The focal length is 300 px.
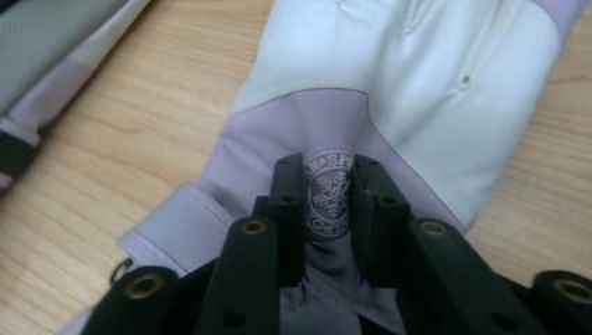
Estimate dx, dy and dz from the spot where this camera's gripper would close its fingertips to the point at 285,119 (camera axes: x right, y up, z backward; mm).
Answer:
(-12, 23, 8)

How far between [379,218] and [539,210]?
8.9cm

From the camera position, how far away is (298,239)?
0.074 m

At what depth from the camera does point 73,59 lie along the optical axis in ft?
0.463

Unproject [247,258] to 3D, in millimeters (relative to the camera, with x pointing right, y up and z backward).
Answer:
(-9, -18, -60)

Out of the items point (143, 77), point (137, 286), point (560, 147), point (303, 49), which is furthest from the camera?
point (143, 77)

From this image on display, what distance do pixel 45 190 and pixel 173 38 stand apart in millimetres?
98

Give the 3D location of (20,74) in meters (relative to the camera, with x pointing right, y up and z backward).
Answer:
(-0.117, 0.039, -0.129)

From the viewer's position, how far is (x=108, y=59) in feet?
0.531

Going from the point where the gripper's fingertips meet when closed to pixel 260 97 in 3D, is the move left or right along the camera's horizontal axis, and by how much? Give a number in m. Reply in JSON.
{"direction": "left", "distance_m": 0.021}

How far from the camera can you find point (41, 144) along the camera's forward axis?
14.5 centimetres

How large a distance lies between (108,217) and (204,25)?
0.110m

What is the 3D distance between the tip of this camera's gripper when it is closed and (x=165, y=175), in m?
0.071

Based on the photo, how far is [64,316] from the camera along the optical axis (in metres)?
0.116

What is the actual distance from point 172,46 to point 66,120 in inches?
2.54

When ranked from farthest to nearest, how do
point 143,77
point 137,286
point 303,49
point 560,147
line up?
point 143,77 > point 560,147 > point 303,49 > point 137,286

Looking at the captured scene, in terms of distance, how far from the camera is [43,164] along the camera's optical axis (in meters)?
0.141

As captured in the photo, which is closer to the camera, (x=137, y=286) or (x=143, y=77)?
(x=137, y=286)

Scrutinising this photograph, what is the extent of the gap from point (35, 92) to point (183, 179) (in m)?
0.074

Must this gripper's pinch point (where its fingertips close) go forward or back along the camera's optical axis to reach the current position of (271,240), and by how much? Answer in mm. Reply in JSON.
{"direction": "back", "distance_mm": 47}

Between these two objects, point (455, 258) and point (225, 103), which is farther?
point (225, 103)

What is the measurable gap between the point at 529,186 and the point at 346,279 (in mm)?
90

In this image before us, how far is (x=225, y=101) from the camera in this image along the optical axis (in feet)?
0.485

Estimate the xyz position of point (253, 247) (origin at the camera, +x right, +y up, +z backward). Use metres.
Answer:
(-0.009, -0.017, -0.064)

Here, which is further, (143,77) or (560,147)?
(143,77)

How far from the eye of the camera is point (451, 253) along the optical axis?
6.2 centimetres

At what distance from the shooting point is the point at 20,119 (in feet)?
0.420
